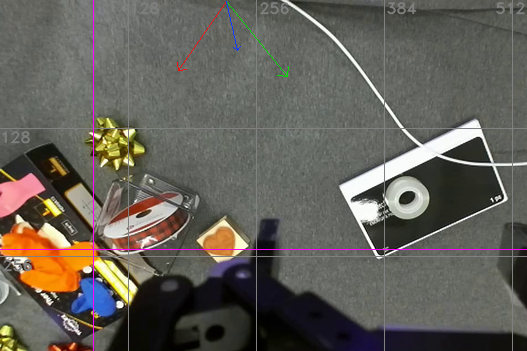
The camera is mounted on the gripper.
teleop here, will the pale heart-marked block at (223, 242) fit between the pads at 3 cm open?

no

